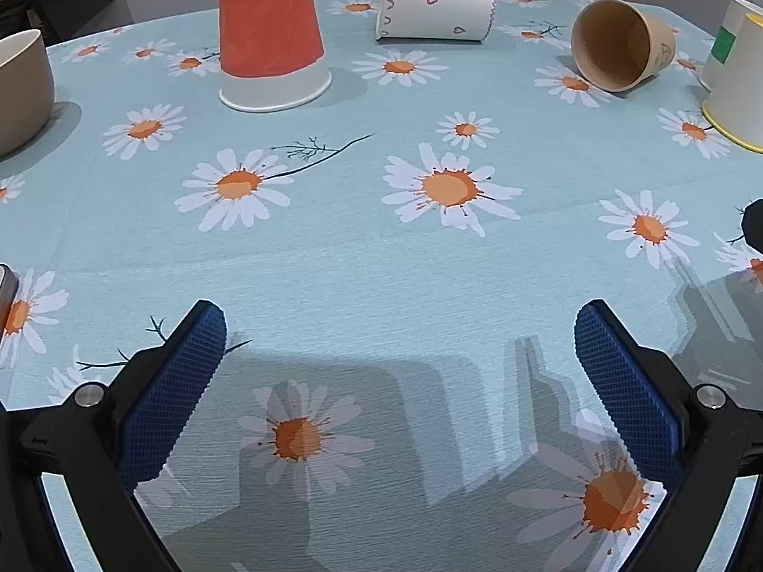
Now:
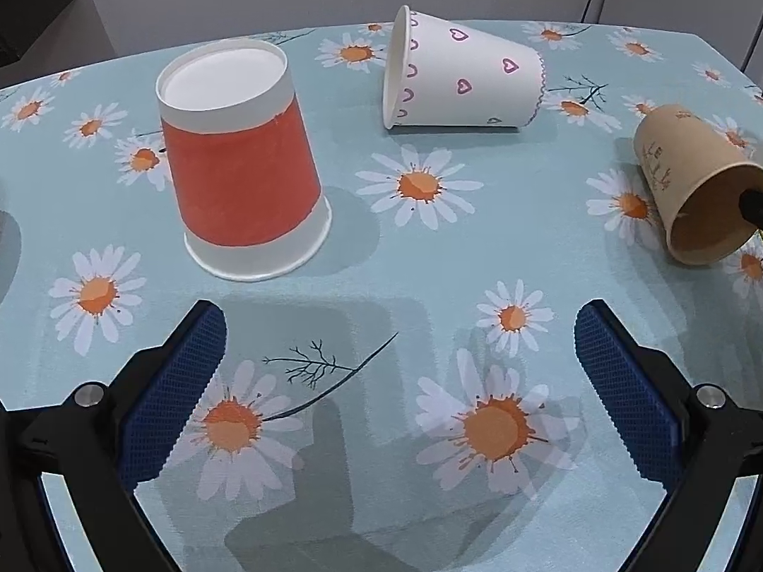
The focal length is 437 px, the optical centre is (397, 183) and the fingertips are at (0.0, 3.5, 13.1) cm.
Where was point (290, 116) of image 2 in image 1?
out of view
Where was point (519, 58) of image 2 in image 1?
out of view
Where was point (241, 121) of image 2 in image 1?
out of view
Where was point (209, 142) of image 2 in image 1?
out of view
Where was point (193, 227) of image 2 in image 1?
[228, 66]
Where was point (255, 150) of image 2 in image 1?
out of view
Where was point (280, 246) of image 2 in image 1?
[292, 80]
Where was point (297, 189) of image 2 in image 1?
[307, 39]
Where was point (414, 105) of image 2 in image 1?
[395, 13]
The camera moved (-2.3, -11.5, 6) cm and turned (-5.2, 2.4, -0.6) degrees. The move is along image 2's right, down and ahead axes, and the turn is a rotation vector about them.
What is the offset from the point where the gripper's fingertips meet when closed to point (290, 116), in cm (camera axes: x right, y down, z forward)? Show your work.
Same point in image 1: out of view, so can't triangulate
Estimated depth ≈ 16.3 cm
Right of the camera = (x - centre x) * depth / focal length = (290 - 397) * 16.3 / 437 = -4.0 cm
Down from the camera = (y - centre y) * depth / focal length = (116 - 183) * 16.3 / 437 = -2.5 cm
Offset = (right, down, depth) - fingertips = (-4.0, -2.5, 16.3) - (0.0, 3.5, 13.1) = (-4.0, -6.0, 3.2) cm
Would the fingertips close on that exact spot? no
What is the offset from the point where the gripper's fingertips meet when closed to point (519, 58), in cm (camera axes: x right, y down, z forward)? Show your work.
Same point in image 1: out of view, so can't triangulate
Estimated depth ≈ 24.8 cm
Right of the camera ≈ 7.3 cm
Down from the camera ≈ -7.5 cm
Offset = (right, down, depth) - fingertips = (7.3, -7.5, 24.8) - (0.0, 3.5, 13.1) = (7.3, -11.0, 11.7) cm
Would the fingertips close on that exact spot? no
